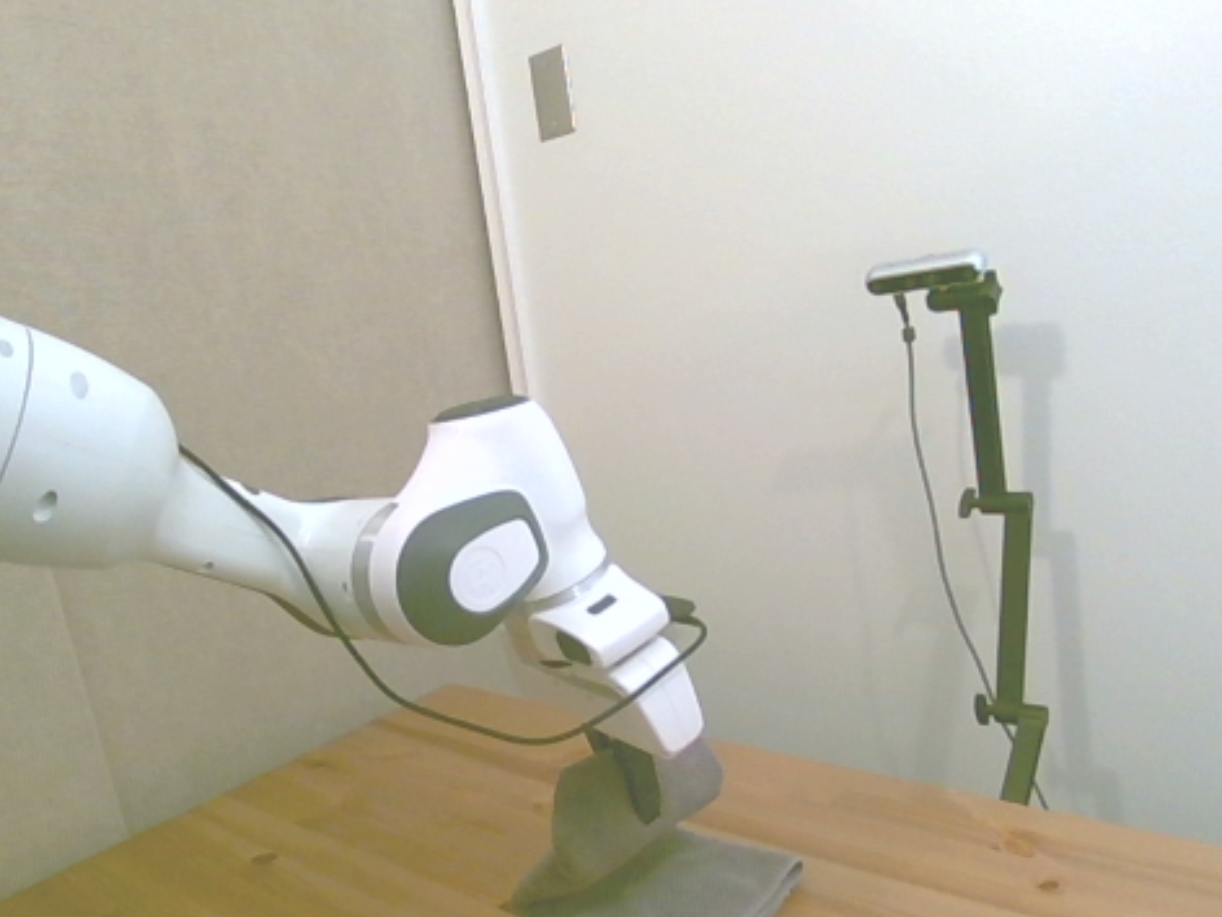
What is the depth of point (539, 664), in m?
0.788
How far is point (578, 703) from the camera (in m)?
0.762
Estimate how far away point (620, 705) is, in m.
0.706
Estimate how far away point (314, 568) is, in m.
0.664
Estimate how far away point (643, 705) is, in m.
0.667
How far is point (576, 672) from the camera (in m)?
0.743
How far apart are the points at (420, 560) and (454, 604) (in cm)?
3.3
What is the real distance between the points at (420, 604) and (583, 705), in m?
0.198
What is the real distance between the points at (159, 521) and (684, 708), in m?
0.343
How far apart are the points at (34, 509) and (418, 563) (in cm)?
20.6
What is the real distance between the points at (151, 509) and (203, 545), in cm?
12.3
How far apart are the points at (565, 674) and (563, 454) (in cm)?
17.3
